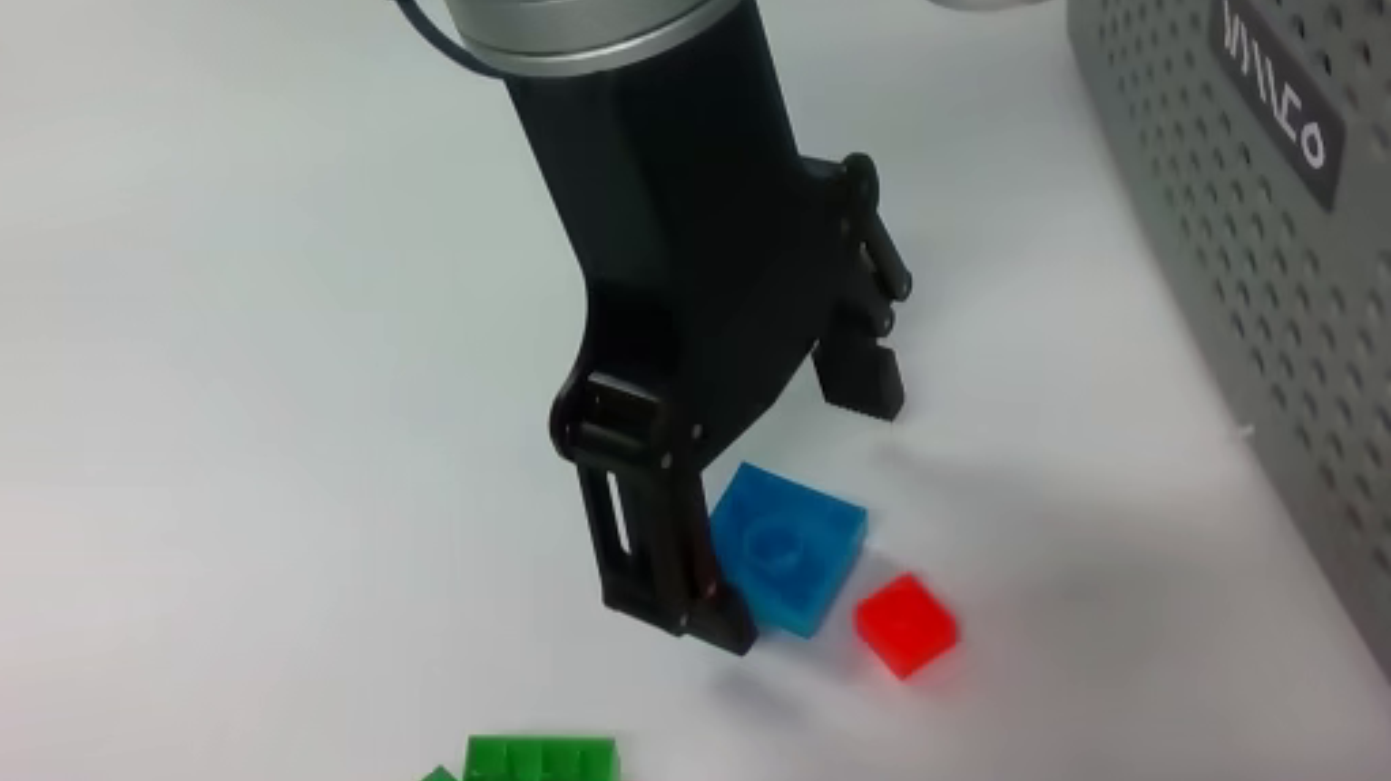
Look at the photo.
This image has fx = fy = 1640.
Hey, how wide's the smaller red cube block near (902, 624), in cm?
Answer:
approx. 2cm
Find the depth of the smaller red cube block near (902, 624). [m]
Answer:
approx. 0.35m
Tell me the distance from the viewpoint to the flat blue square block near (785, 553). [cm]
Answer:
approx. 37cm
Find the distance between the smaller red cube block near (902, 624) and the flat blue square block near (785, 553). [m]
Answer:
approx. 0.03m
